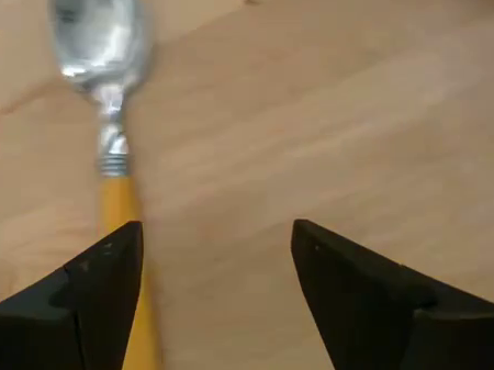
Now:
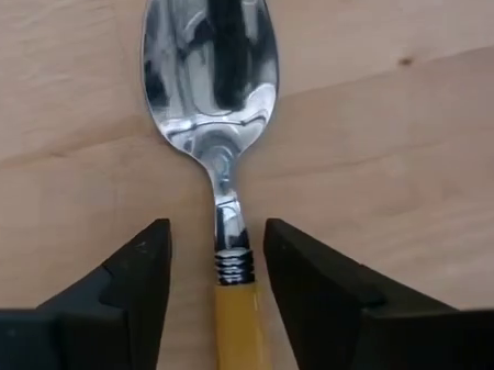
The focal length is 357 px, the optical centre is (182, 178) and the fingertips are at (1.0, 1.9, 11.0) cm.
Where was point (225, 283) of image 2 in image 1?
[107, 177]
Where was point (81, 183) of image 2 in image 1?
[26, 129]
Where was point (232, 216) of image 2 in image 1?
[114, 132]
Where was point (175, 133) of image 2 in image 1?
[73, 76]
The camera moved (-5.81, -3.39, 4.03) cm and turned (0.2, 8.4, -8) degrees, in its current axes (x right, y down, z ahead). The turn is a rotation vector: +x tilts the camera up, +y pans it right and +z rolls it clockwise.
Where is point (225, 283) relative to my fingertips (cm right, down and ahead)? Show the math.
Same point in image 1: (107, 177)
Lens distortion: small
Without the rotation = (107, 177) rotated by (-0.2, -8.4, 8) degrees = (51, 164)
Parallax in x = 51 - 225 = -174 px
Pixels from centre = 51 - 182 = -131 px
Depth = (focal length · move right - pixels from centre · move ahead) / parallax = (357 · (-5.81) - (-131) · 4.03) / (-174) = (-2074.17 - (-527.93)) / (-174) = -1546.24 / (-174) = 8.9 cm
Right of the camera = (x - centre x) · depth / focal length = (225 - 182) · 8.9 / 357 = 1.1 cm
Down from the camera = (y - centre y) · depth / focal length = (283 - 178) · 8.9 / 357 = 2.6 cm
From the fingertips = (right, down, depth) - fingertips = (1.1, 2.6, 8.9) - (1.0, 1.9, 11.0) = (0.1, 0.7, -2.1) cm
Is that point where the fingertips would close? yes
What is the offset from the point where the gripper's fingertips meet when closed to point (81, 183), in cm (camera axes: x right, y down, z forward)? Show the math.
Same point in image 1: (26, 129)
Lens distortion: small
Without the rotation = (26, 129) rotated by (-0.2, -8.4, 8) degrees = (-32, 100)
Parallax in x = -32 - 81 = -113 px
Pixels from centre = -32 - 182 = -214 px
Depth = (focal length · move right - pixels from centre · move ahead) / parallax = (357 · (-5.81) - (-214) · 4.03) / (-113) = (-2074.17 - (-862.42)) / (-113) = -1211.75 / (-113) = 10.7 cm
Right of the camera = (x - centre x) · depth / focal length = (81 - 182) · 10.7 / 357 = -3.0 cm
Down from the camera = (y - centre y) · depth / focal length = (183 - 178) · 10.7 / 357 = 0.1 cm
From the fingertips = (right, down, depth) - fingertips = (-3.0, 0.1, 10.7) - (1.0, 1.9, 11.0) = (-4.0, -1.8, -0.3) cm
Is that point where the fingertips would close? maybe
